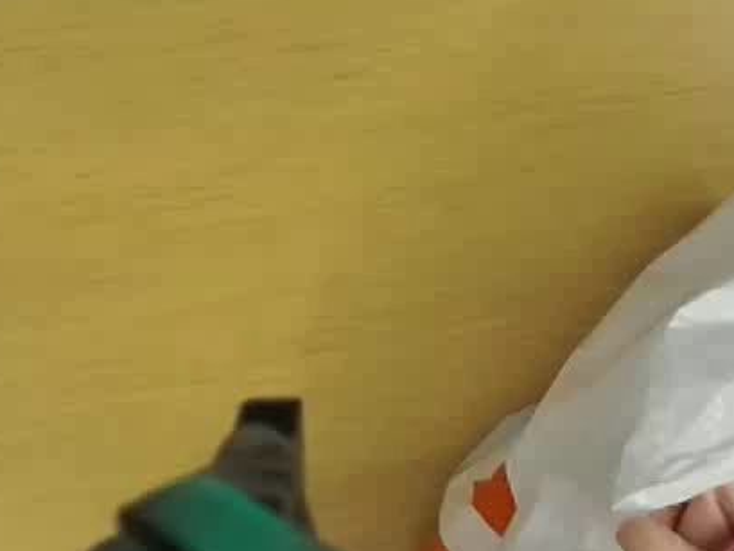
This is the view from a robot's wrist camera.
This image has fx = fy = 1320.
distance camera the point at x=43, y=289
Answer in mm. 449
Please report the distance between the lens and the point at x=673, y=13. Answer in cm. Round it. 43
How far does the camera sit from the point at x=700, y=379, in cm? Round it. 37
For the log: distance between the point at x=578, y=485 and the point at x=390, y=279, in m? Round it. 0.11
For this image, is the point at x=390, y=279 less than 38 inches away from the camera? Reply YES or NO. YES
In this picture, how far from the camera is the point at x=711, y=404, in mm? 366
